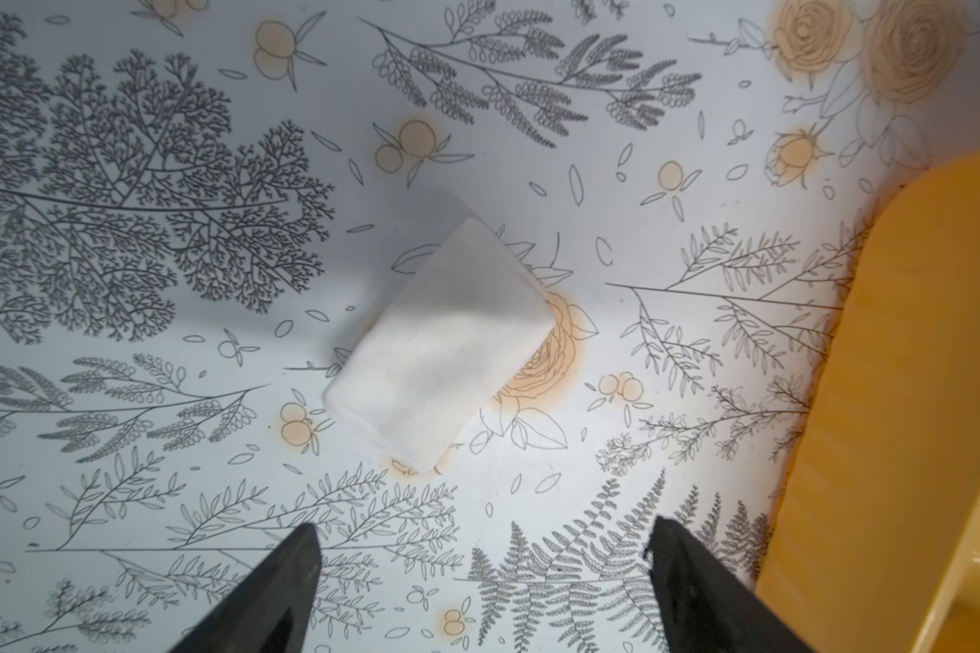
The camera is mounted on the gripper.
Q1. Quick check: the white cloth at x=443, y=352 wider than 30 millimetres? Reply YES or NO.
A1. YES

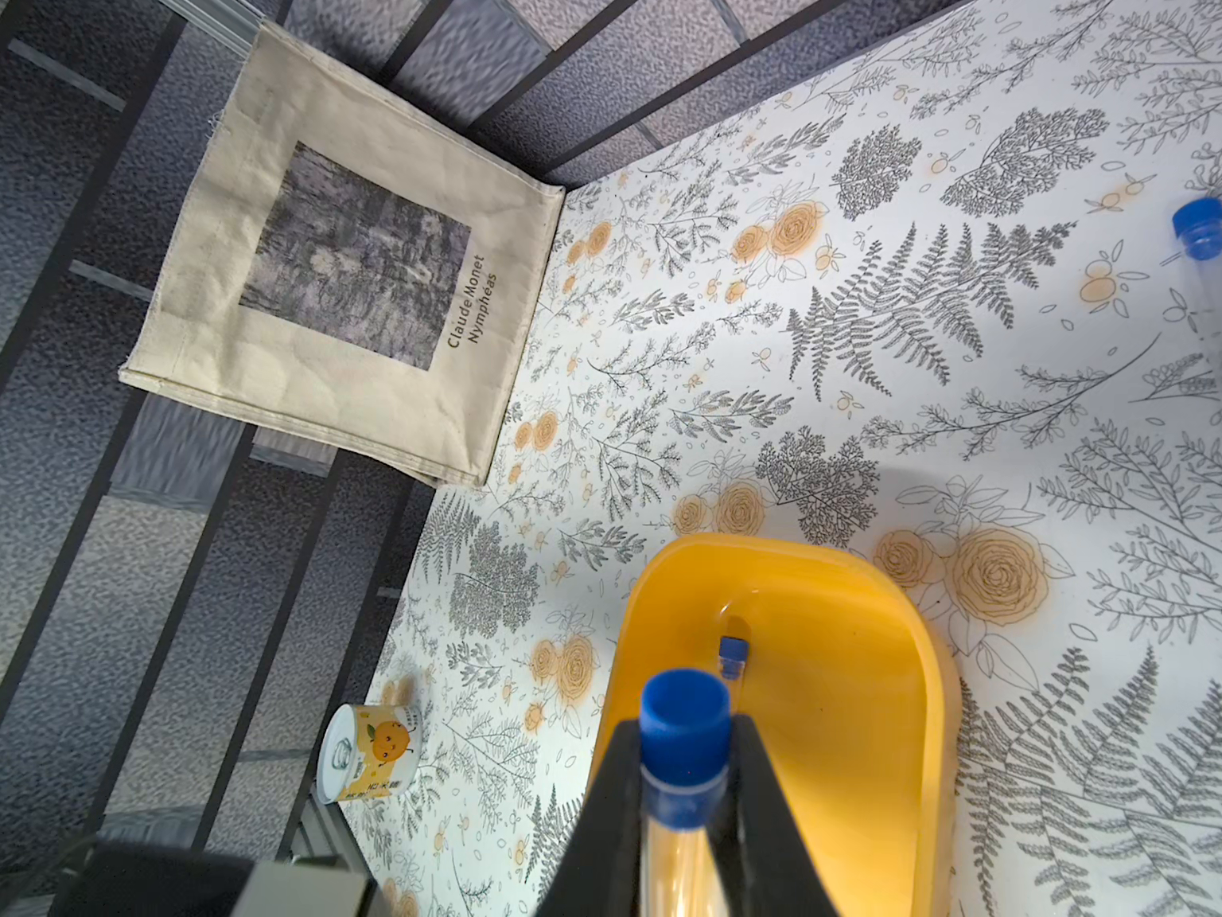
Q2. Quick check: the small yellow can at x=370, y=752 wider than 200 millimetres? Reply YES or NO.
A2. NO

